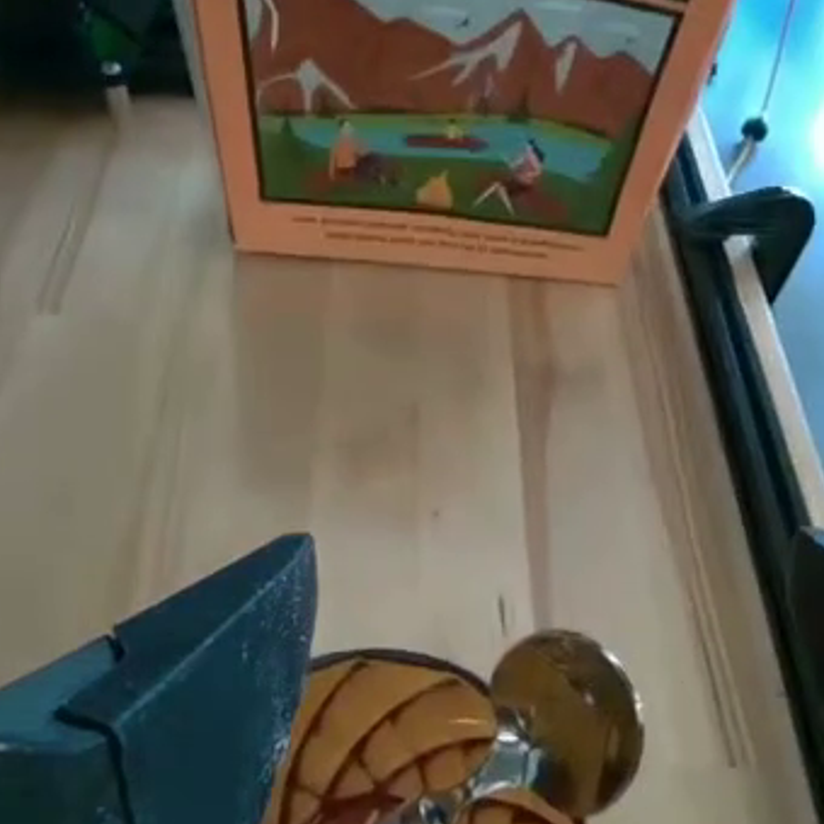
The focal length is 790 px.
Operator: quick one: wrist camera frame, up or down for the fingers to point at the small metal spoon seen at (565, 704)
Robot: down
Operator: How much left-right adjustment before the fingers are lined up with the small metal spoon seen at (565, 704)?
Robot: right by 0.5 centimetres
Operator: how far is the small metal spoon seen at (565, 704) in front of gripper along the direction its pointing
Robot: ~2.1 centimetres
